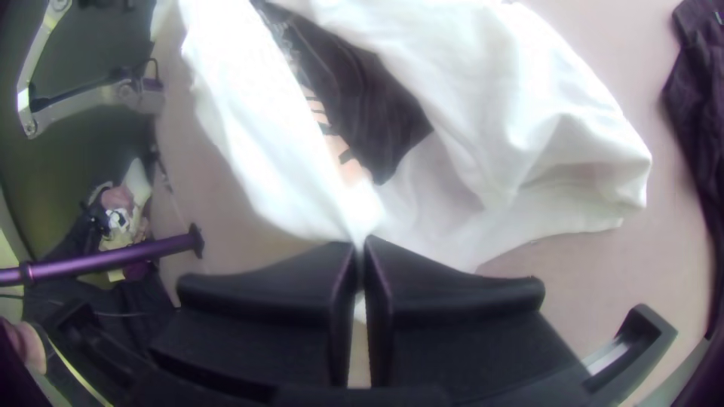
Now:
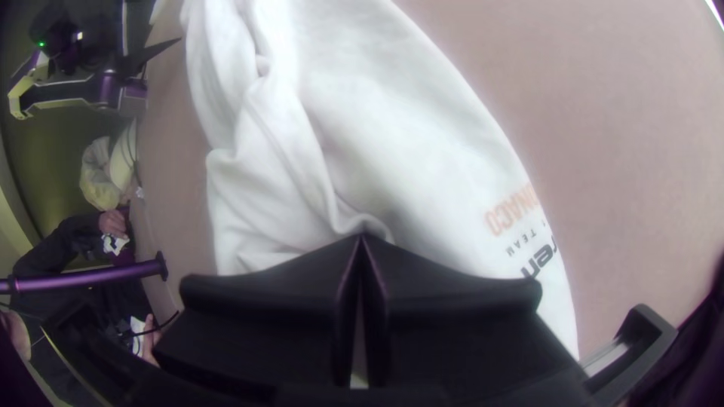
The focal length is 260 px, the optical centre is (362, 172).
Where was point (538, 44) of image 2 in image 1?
out of view
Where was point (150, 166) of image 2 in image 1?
[177, 143]
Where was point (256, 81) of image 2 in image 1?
out of view
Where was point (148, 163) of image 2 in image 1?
[173, 143]
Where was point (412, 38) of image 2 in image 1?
out of view
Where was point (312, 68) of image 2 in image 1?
out of view
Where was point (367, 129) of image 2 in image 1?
out of view
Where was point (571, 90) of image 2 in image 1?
out of view
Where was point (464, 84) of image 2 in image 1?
out of view
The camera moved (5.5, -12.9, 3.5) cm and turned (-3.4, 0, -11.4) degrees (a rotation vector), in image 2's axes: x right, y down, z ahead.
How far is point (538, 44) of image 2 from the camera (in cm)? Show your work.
Same point in image 1: out of view, so can't triangulate
Depth ≈ 9.0 cm
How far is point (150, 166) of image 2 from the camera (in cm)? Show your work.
Same point in image 1: (177, 143)
Lens distortion: too large to triangulate
Depth ≈ 34.2 cm
